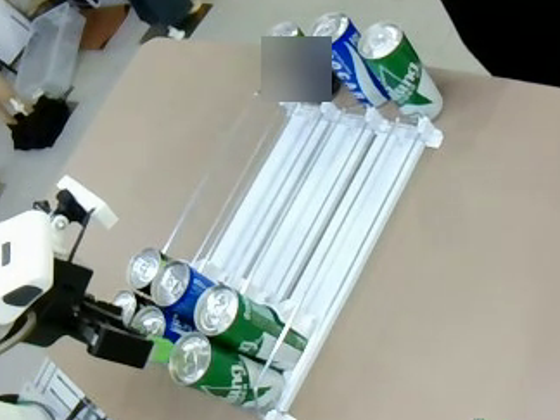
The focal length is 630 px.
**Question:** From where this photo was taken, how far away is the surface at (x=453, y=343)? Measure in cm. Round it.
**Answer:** 59cm

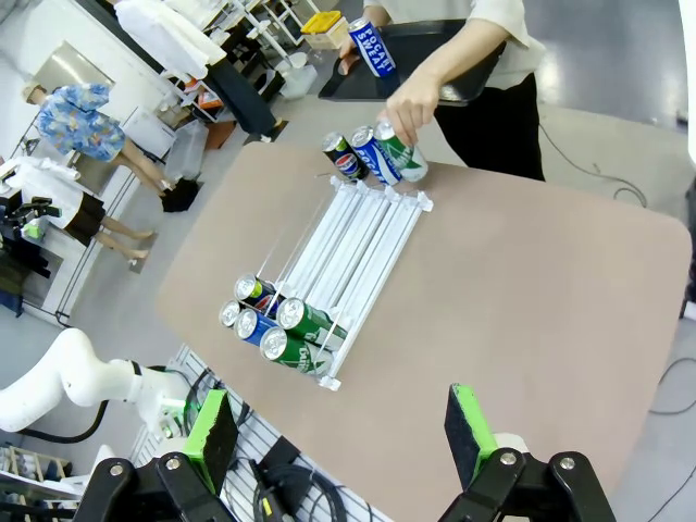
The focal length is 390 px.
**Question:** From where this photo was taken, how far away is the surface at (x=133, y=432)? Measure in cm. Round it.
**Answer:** 227cm

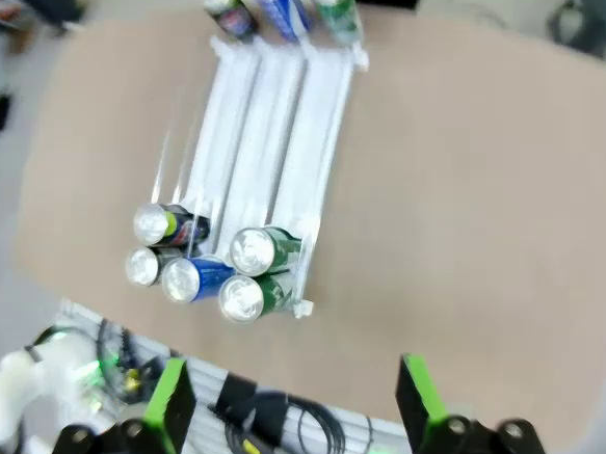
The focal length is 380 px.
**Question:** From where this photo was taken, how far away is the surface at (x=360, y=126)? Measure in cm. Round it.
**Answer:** 51cm

